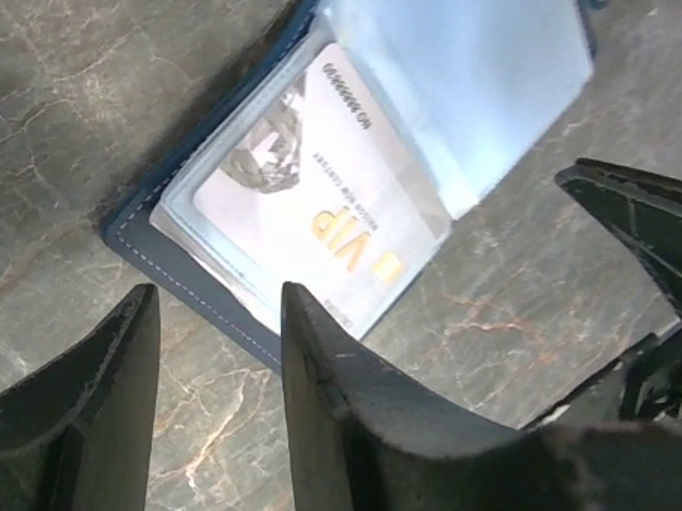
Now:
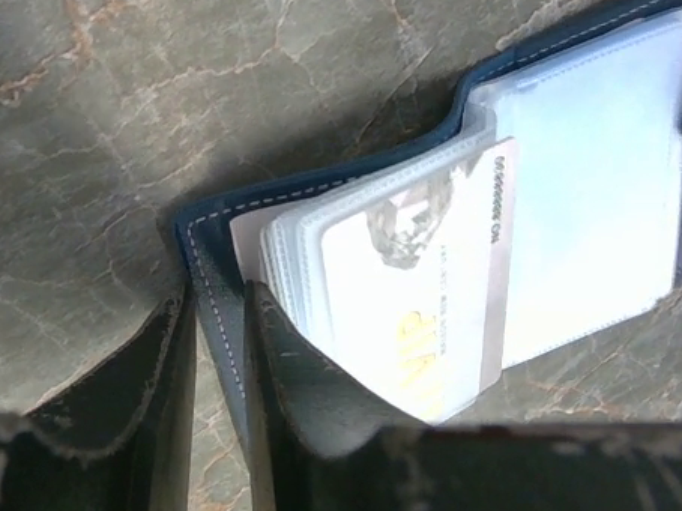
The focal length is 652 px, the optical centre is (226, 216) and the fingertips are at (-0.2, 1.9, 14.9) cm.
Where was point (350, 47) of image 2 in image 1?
out of view
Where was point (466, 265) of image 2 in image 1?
[350, 157]
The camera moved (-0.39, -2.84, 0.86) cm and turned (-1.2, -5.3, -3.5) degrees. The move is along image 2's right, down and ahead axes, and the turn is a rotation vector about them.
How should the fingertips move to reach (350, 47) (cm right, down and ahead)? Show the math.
Same point in image 1: out of view, so can't triangulate
Depth ≈ 14.1 cm
Right of the camera = (x − centre x) × depth / focal length = (350 − 226) × 14.1 / 652 = 2.7 cm
Down from the camera = (y − centre y) × depth / focal length = (47 − 216) × 14.1 / 652 = -3.7 cm
Offset = (right, down, depth) − fingertips = (2.7, -3.7, 14.1) − (-0.2, 1.9, 14.9) = (2.9, -5.6, -0.8) cm
Is that point where the fingertips would close? no
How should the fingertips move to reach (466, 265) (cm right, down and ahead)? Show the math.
Same point in image 1: (350, 157)
Lens distortion: small
Corrected for the turn = (350, 157) rotated by (1.2, 5.3, 3.5) degrees = (418, 151)
Shift in y = 151 − 265 = -114 px
Pixels from centre = 151 − 216 = -65 px
Depth = (focal length × move down − pixels from centre × move ahead) / shift = (652 × (-2.84) − (-65) × 0.86) / (-114) = (-1851.68 − (-55.9)) / (-114) = -1795.78 / (-114) = 15.8 cm
Right of the camera = (x − centre x) × depth / focal length = (466 − 226) × 15.8 / 652 = 5.8 cm
Down from the camera = (y − centre y) × depth / focal length = (265 − 216) × 15.8 / 652 = 1.2 cm
Offset = (right, down, depth) − fingertips = (5.8, 1.2, 15.8) − (-0.2, 1.9, 14.9) = (6.0, -0.7, 0.9) cm
Is that point where the fingertips would close? no
